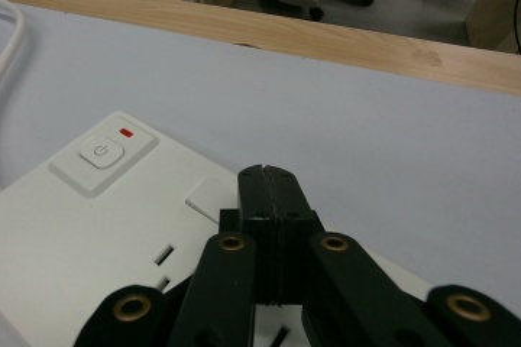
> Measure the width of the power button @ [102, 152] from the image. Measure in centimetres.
1.3
